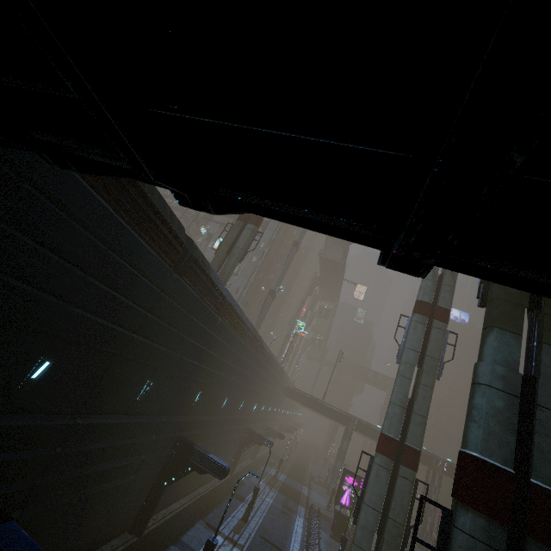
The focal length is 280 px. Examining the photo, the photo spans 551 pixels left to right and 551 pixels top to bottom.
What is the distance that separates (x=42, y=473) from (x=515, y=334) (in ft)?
49.4

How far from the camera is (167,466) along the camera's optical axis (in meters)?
15.9

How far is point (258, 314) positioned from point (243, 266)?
395 inches

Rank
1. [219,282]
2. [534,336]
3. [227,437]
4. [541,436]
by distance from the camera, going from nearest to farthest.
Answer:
1. [541,436]
2. [534,336]
3. [219,282]
4. [227,437]

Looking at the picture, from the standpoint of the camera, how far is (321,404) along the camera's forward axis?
4778cm

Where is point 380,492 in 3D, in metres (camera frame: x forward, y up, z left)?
(14.84, -11.67, -5.64)

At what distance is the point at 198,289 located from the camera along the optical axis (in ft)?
47.6

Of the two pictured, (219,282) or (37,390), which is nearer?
(37,390)

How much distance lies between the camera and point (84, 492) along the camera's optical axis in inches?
426

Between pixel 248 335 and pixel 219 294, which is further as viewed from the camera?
pixel 248 335

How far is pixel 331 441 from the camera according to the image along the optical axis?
77438mm

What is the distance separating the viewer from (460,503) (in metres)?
6.54

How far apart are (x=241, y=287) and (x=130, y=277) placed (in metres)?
34.4

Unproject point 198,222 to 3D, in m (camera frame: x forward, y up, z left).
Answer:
(49.88, 9.59, 13.95)

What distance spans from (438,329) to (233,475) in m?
27.6

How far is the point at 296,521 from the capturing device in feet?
88.9

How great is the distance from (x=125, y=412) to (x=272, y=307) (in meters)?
56.3

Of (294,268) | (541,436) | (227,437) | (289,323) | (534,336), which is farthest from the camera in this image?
(294,268)

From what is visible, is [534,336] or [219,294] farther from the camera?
[219,294]

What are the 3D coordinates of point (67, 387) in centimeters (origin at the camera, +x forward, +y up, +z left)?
(874, -357, 660)

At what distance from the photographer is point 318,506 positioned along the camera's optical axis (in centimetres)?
3484

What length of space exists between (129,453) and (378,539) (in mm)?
13075

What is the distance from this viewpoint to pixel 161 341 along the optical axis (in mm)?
12070
